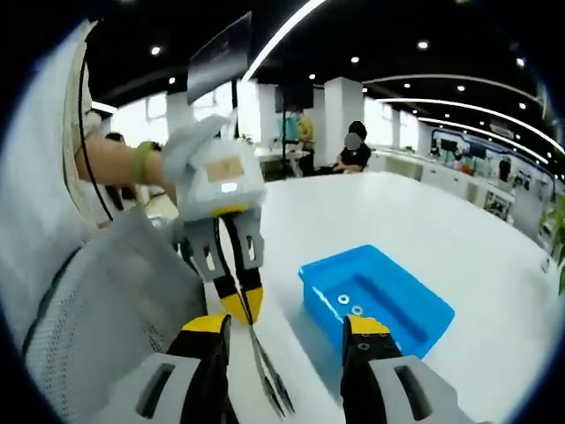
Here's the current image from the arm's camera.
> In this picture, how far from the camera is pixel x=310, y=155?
2.560 meters.
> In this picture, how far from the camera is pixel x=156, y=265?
0.200 meters.
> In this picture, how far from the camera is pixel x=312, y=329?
0.194 meters.
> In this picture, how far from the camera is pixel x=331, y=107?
3.444 meters.
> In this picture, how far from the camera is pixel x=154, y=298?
0.172 meters.
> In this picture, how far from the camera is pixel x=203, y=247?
0.167 meters.
